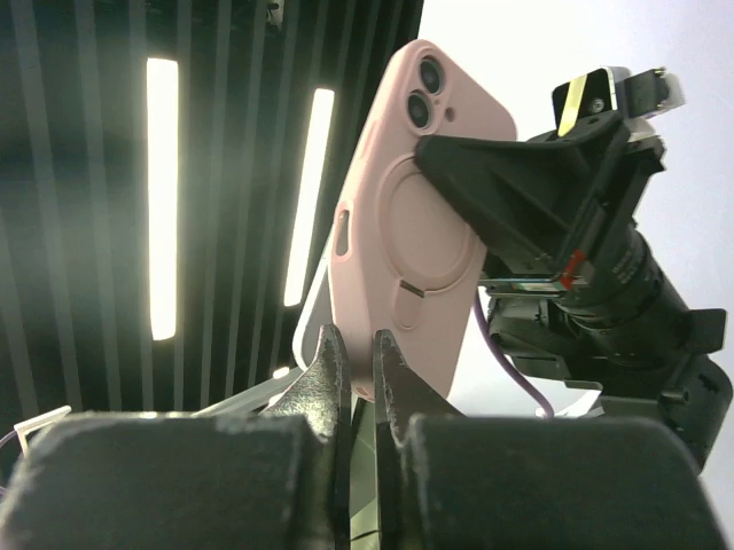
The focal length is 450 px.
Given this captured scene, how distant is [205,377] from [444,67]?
2154 mm

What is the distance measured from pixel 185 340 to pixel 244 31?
4.021ft

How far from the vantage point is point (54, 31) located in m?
1.214

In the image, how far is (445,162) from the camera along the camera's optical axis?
175mm

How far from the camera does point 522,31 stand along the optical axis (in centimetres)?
63.8

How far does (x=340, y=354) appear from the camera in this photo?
0.389 ft

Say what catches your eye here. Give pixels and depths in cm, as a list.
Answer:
- pink phone case (419,228): 17.0 cm

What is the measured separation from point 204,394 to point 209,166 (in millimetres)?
1128

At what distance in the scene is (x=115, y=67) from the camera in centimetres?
128.5

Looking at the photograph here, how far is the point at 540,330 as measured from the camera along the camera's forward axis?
0.303m

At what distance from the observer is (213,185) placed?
5.423 ft

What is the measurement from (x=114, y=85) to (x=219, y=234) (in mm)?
625

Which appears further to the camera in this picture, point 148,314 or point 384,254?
point 148,314

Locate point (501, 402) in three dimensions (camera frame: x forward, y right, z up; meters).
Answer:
(0.806, 0.234, -0.221)

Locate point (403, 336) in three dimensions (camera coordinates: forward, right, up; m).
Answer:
(0.163, 0.011, -0.020)

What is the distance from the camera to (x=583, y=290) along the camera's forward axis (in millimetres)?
238

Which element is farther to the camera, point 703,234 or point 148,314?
point 148,314

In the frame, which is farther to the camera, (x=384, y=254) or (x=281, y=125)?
(x=281, y=125)
